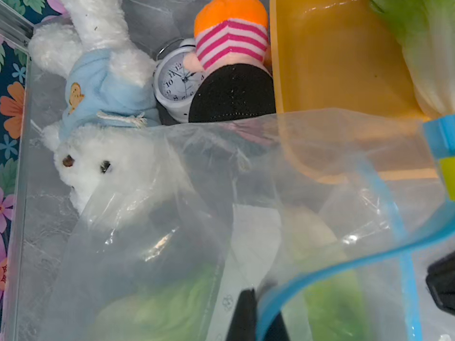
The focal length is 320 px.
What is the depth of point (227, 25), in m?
0.342
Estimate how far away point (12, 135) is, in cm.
53.2
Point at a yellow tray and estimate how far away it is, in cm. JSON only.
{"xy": [336, 52], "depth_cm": 40.6}
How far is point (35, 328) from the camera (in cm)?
39.3
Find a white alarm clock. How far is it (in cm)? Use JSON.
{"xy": [177, 83], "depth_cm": 40.3}
